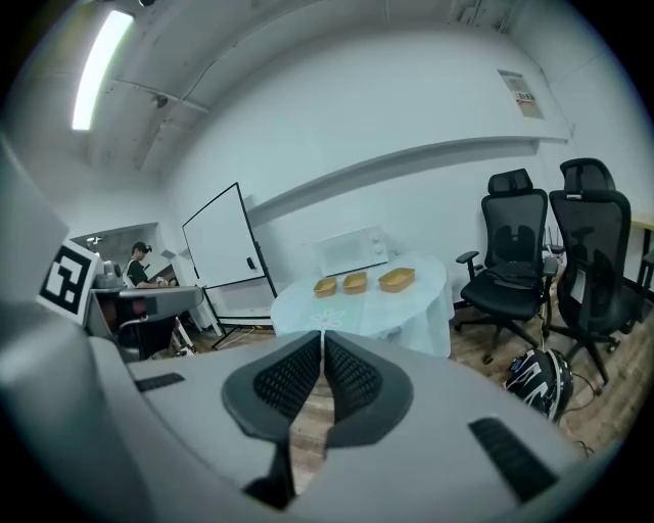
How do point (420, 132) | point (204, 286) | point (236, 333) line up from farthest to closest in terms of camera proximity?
point (236, 333) → point (204, 286) → point (420, 132)

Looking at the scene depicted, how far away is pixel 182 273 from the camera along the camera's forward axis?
7.271ft

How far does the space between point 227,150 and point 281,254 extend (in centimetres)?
132.9

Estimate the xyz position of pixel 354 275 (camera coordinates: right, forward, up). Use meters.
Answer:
(0.156, 0.832, -0.096)

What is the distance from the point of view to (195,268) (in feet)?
5.61

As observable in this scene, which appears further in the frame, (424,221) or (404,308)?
(424,221)

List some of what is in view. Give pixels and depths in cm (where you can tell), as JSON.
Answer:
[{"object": "microwave", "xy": [351, 251], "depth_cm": 96.9}, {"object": "wood floor", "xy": [476, 345]}, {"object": "whiteboard", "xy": [220, 240], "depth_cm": 141.3}, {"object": "helmet", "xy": [540, 379]}]

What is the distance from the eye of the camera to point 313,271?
152.6 centimetres

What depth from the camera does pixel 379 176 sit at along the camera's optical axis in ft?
3.72

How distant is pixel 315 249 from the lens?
1.01 m

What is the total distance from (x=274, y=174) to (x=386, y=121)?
3.327 feet

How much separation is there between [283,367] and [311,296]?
2.564 feet

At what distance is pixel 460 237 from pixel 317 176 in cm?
129.0

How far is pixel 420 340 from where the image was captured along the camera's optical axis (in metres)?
0.44

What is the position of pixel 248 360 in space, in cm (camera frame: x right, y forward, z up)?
(-3.5, 5.9, -4.7)

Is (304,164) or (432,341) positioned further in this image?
(304,164)

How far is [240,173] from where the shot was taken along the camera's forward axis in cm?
132.9

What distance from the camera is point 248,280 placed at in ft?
4.64
